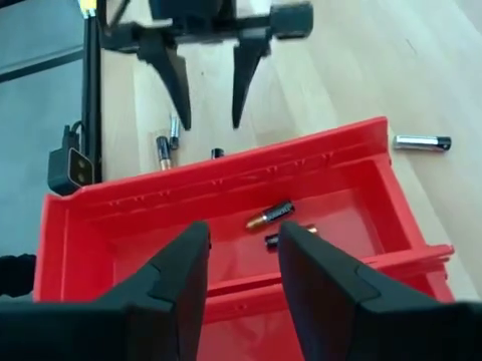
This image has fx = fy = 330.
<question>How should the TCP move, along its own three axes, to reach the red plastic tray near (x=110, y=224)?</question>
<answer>11.2 centimetres left, 9.7 centimetres down, 18.4 centimetres forward</answer>
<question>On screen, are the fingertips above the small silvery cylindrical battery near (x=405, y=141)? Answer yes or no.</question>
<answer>no</answer>
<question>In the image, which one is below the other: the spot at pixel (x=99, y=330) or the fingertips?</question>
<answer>the spot at pixel (x=99, y=330)</answer>
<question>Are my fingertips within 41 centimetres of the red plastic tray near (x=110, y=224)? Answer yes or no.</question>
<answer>yes</answer>
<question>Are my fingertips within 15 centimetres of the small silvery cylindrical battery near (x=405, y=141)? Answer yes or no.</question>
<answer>no</answer>
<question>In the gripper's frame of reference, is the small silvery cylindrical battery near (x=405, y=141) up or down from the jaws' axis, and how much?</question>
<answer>2.5 centimetres down</answer>
